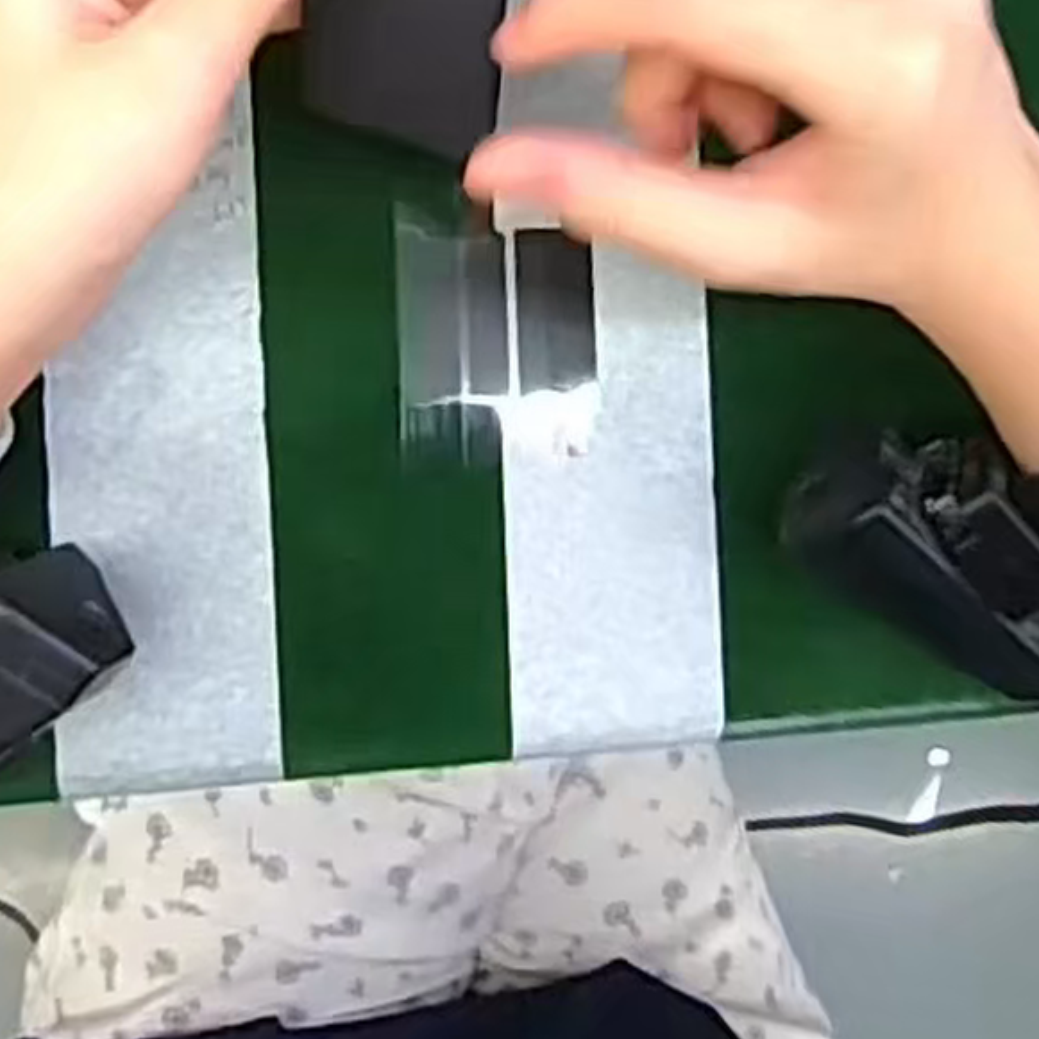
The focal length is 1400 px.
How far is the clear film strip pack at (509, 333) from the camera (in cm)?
34.0
